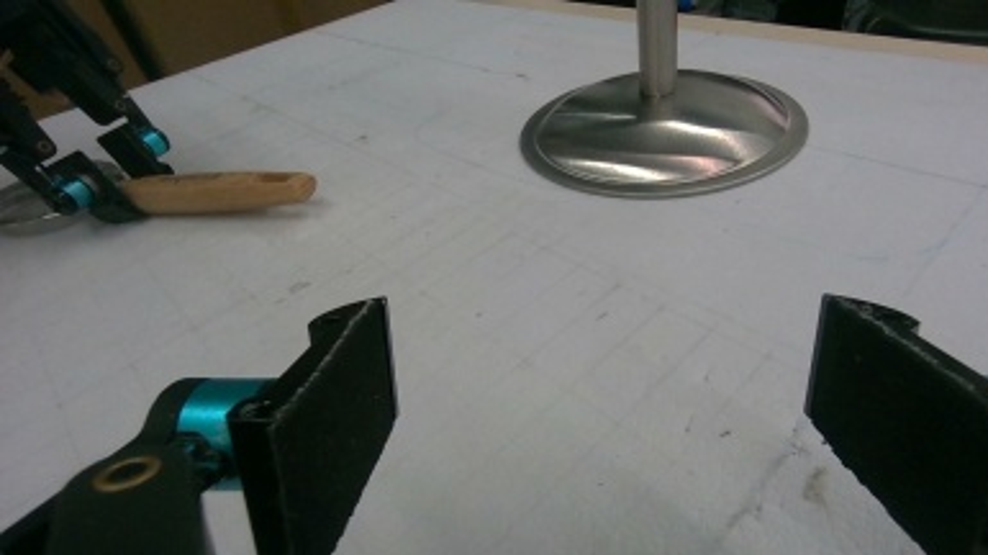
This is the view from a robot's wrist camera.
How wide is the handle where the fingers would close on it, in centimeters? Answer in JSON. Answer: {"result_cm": 2.0}
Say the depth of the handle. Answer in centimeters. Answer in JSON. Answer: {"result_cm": 27.4}
